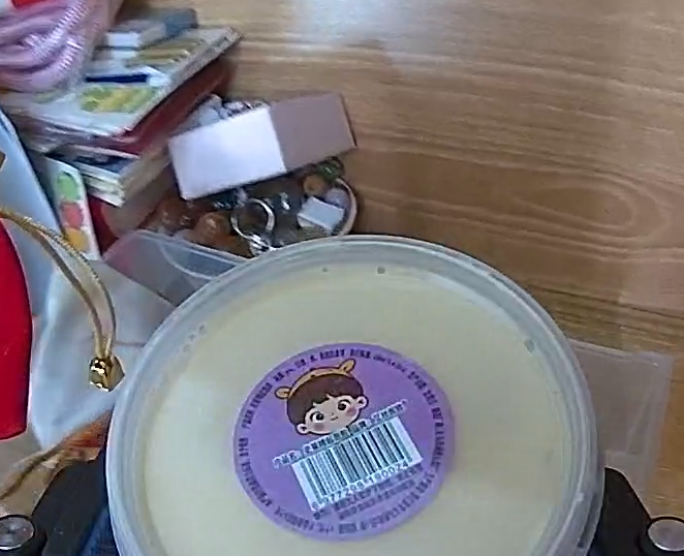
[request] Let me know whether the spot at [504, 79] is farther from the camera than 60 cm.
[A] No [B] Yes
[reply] A
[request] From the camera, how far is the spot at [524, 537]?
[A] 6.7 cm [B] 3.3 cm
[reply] A
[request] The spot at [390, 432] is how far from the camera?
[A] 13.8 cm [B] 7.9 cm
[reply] B
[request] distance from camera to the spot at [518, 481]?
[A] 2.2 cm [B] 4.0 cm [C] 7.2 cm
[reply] C
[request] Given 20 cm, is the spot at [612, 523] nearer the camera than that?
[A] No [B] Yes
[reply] B
